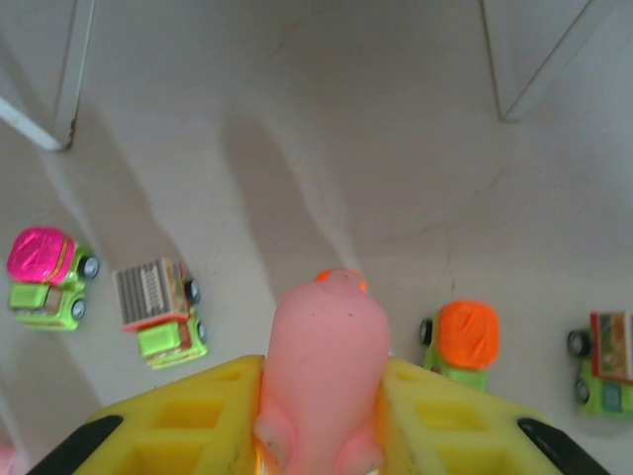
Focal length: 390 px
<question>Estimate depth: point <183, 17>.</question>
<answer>27 cm.</answer>
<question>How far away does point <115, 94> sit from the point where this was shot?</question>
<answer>25 cm.</answer>
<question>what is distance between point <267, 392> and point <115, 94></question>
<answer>25 cm.</answer>
